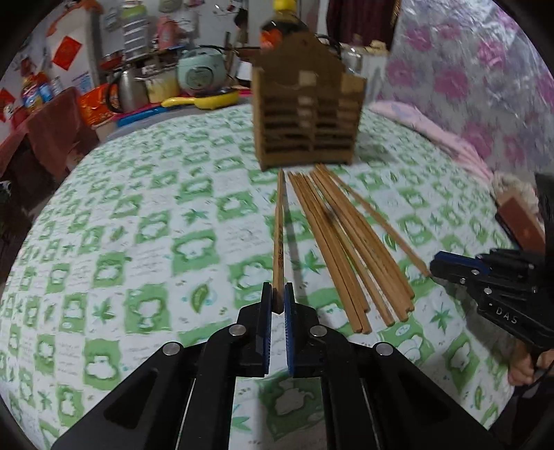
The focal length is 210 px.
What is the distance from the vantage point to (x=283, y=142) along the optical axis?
25.6cm

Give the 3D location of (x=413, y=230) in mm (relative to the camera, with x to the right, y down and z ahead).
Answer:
(156, -6, 210)

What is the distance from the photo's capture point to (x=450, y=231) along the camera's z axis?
212 mm

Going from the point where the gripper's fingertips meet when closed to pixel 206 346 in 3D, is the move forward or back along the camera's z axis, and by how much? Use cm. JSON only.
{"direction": "back", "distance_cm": 6.6}

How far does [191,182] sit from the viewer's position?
254 millimetres

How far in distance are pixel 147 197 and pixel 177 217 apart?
71 millimetres

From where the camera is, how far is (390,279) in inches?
6.45

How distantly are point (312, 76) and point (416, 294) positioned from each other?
267mm

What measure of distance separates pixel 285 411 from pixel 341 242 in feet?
0.49

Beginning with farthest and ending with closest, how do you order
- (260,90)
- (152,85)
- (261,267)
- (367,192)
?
1. (152,85)
2. (367,192)
3. (260,90)
4. (261,267)

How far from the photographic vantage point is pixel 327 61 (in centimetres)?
22.7

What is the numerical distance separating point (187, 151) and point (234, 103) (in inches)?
14.93

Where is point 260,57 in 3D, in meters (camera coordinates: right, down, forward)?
(-0.024, -0.239, 0.211)

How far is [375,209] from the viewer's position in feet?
0.77

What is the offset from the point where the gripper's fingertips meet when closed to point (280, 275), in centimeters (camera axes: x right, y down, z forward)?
(0.2, -0.7, 1.7)

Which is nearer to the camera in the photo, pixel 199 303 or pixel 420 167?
pixel 199 303

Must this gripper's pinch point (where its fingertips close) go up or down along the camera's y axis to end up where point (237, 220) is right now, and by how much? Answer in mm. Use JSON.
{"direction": "up", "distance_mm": 51}

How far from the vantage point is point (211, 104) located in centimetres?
53.9

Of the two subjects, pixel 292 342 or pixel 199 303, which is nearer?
pixel 292 342

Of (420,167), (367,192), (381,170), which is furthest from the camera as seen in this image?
(420,167)

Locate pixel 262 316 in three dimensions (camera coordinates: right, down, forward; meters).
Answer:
(-0.006, 0.034, 0.086)

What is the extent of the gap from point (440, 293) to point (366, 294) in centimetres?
8.4

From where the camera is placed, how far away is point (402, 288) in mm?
157

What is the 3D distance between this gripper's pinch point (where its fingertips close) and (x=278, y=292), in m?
0.004

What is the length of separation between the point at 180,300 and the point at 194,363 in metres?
0.10

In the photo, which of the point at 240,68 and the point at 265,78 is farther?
the point at 240,68

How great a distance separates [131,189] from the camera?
248 millimetres
